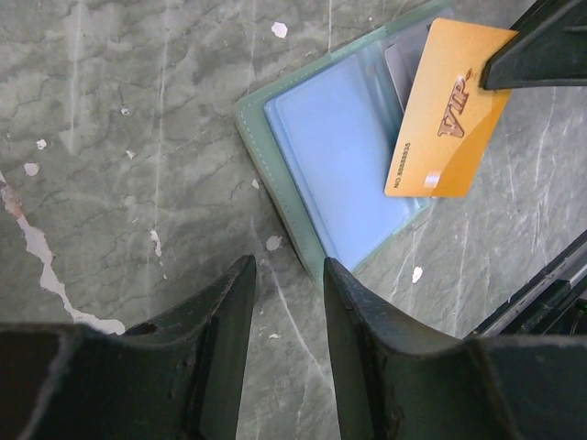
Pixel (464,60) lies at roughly 16 centimeters from the camera.
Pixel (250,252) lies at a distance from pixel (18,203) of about 9 centimeters.
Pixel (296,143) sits 16 centimeters from the camera.
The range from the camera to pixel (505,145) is 26 centimeters.
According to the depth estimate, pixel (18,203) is 12 centimeters from the camera.
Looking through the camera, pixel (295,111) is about 15 centimeters away.
